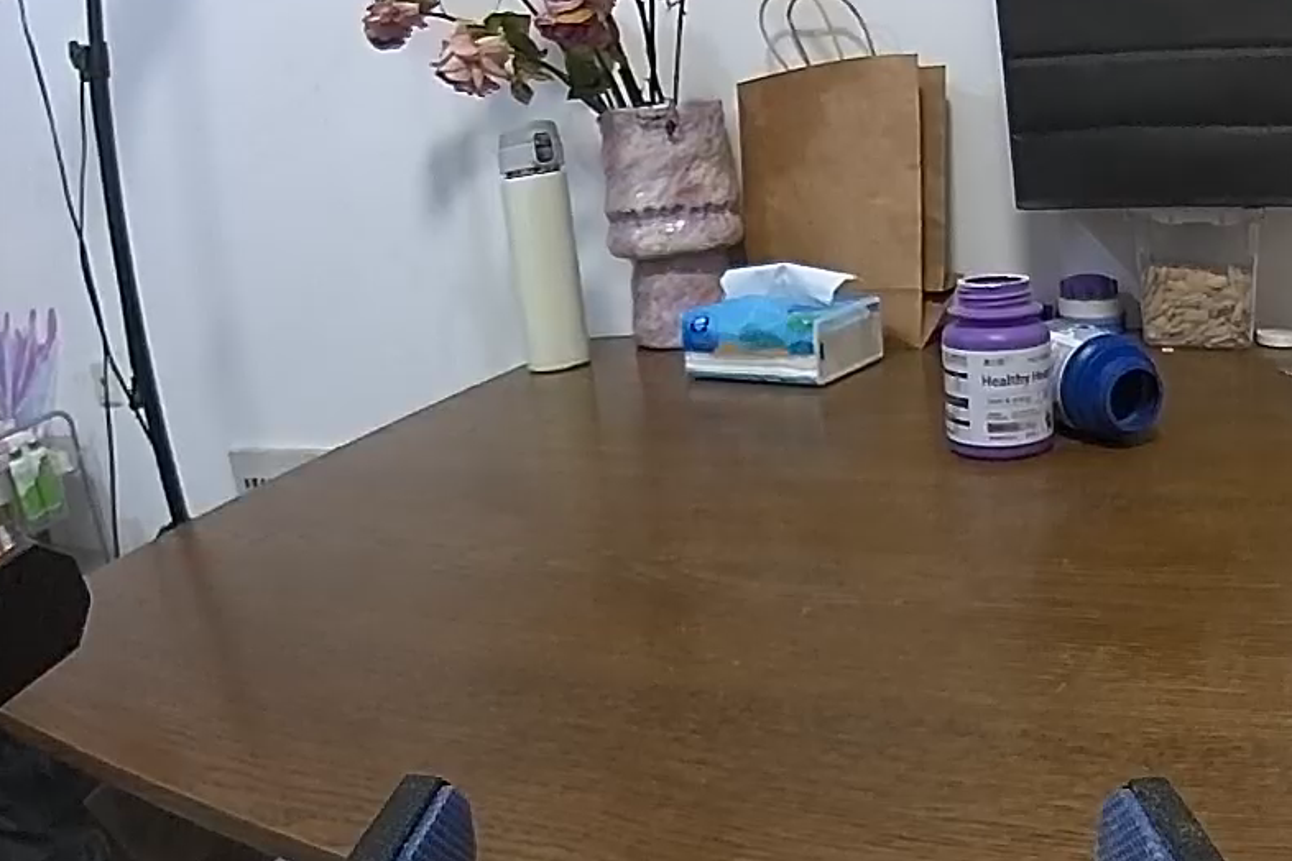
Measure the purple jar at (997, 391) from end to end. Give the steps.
Actual span ≈ 10.3 cm
Edge pixels: (993, 276), (1000, 458)
Span in pixels = √((1000 − 993)² + (458 − 276)²) = 182 px
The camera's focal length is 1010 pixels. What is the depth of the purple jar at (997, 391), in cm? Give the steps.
Depth = focal length × actual span ÷ span in pixels = 1010 × 10.3 ÷ 182 = 57.2 cm
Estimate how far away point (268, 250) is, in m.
1.27
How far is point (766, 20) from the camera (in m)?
0.91
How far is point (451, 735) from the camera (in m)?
0.34
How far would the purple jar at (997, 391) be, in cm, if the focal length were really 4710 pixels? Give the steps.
Depth = focal length × actual span ÷ span in pixels = 4710 × 10.3 ÷ 182 = 266.6 cm
